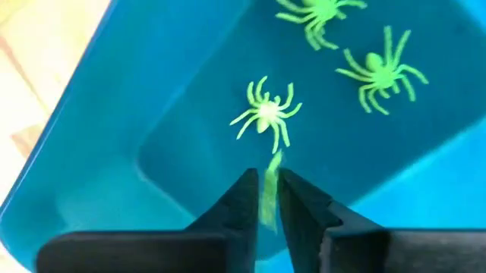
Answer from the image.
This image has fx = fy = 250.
- If I put my fingers on the left side of the green spider near (383, 72), from the camera's view, are they between the green spider near (383, 72) and the yellow-green spider near (269, 114)?
= yes
- Splitting the picture with one vertical line so the green spider near (383, 72) and the yellow-green spider near (269, 114) land on different sides, which side gets the green spider near (383, 72): left or right?
= right
